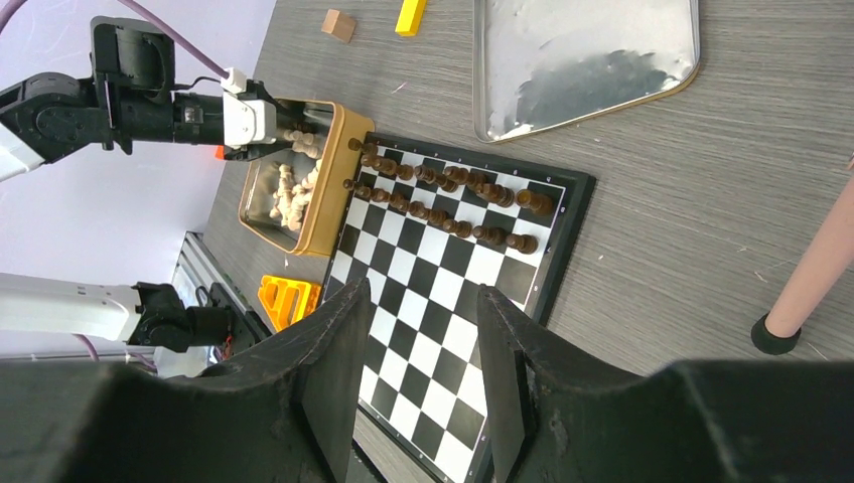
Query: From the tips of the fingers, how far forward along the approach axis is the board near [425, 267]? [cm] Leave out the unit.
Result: 16.4
